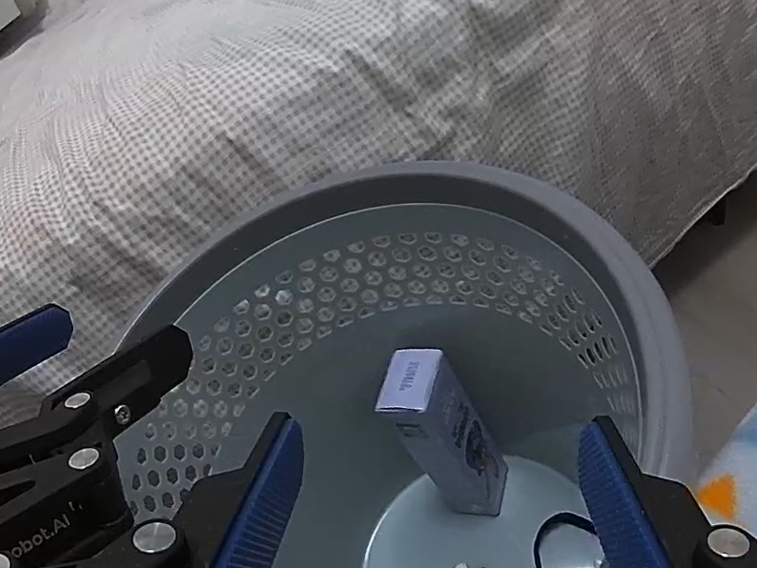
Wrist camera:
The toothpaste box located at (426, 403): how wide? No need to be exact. 50 mm
